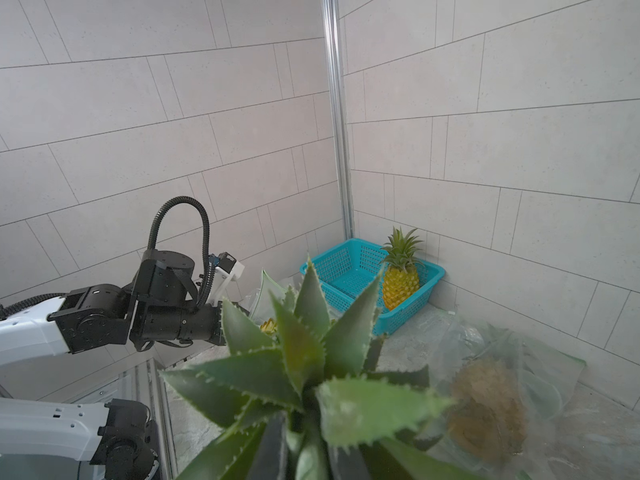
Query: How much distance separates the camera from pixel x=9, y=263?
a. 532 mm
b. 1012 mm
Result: a
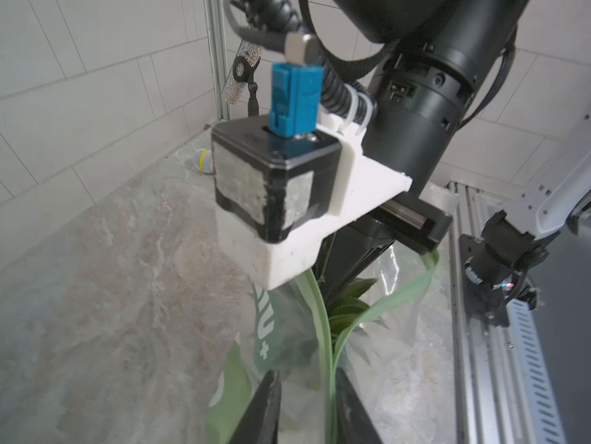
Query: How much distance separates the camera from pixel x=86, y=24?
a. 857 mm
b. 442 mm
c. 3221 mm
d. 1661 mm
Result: b
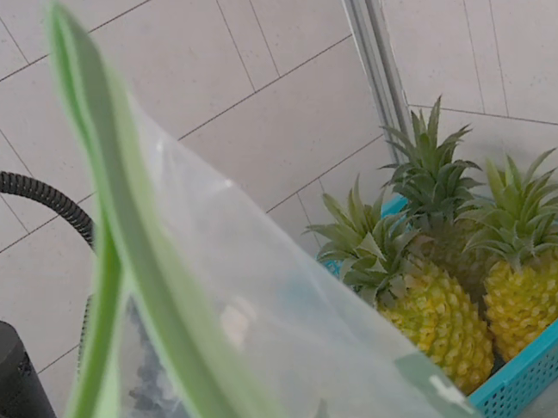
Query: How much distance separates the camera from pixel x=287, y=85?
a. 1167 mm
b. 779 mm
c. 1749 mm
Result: b
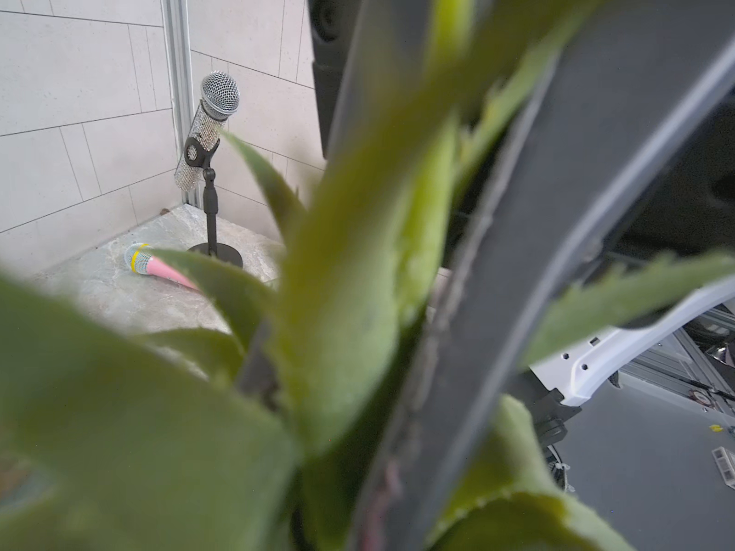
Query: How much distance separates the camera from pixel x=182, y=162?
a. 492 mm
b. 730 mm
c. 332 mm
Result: a
